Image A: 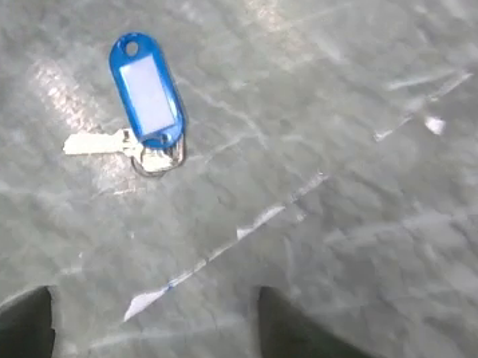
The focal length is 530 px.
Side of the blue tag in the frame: left.
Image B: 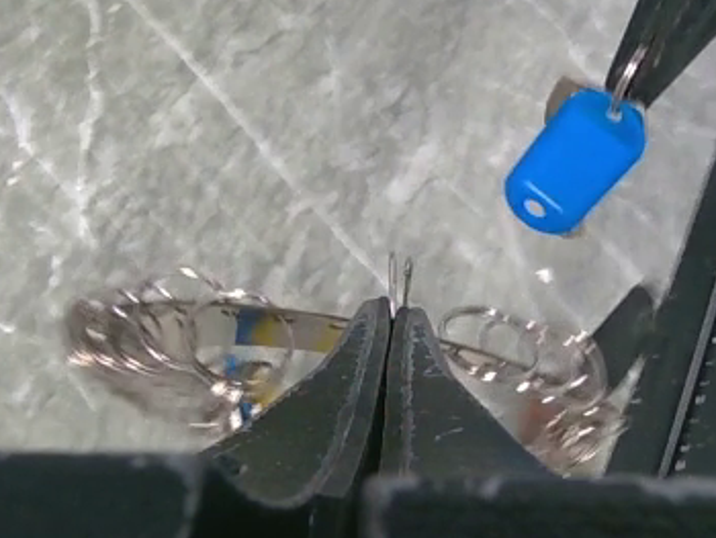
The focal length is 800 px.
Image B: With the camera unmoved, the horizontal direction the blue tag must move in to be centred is left.
